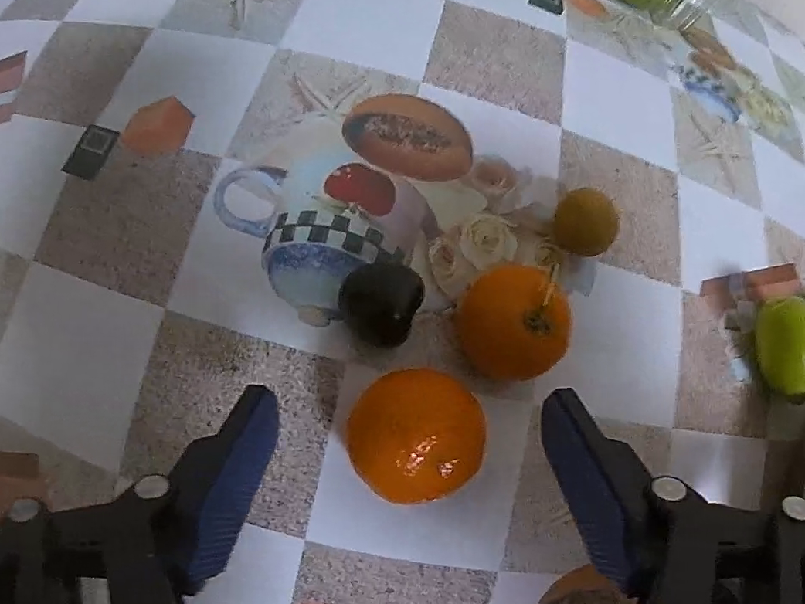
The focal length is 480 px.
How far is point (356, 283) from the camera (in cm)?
14.8
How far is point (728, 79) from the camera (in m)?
0.25
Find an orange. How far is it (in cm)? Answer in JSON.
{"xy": [416, 432], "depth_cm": 11.9}
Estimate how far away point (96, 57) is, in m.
0.18
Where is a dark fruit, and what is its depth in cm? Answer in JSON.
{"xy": [382, 296], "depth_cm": 14.5}
